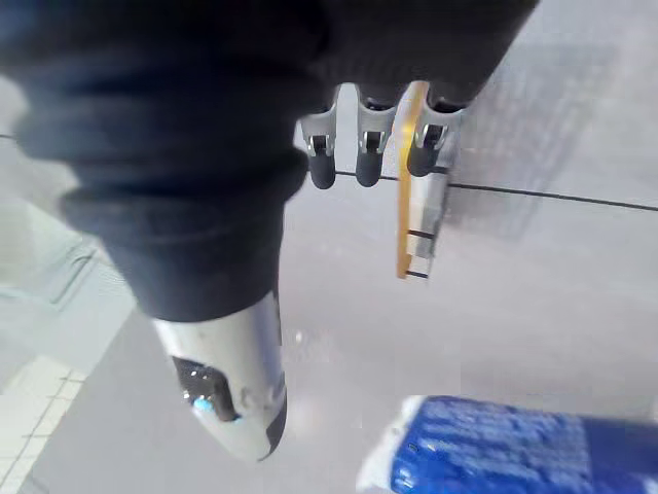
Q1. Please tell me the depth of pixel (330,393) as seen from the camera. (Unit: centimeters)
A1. 84.5 centimeters.

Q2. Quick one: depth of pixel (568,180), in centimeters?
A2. 35.3 centimeters.

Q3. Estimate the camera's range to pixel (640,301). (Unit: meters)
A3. 0.461 meters.

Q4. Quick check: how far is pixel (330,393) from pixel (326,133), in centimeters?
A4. 79.4 centimeters.

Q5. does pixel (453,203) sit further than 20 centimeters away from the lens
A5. Yes.

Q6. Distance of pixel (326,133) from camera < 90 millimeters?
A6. No.

